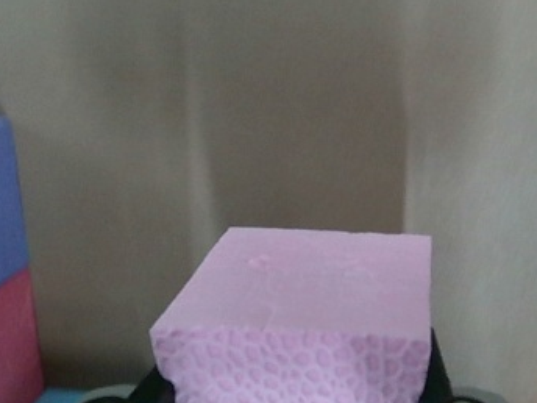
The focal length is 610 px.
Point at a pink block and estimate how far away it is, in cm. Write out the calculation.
Location: (294, 342)
Edge pixels: (163, 373), (425, 373)
Span in pixels = 425 - 163 = 262 px
Physical span: about 5.6 cm
Depth = focal length * physical span / span in pixels = 610 * 5.6 / 262 = 13.0 cm
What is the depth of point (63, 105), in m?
0.22
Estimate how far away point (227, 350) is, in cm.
12.4
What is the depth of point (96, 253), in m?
0.24
